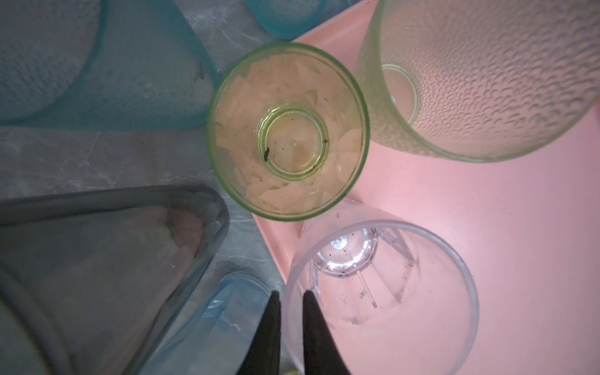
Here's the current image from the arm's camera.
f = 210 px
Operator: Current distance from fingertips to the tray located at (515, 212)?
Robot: approximately 19.5 cm
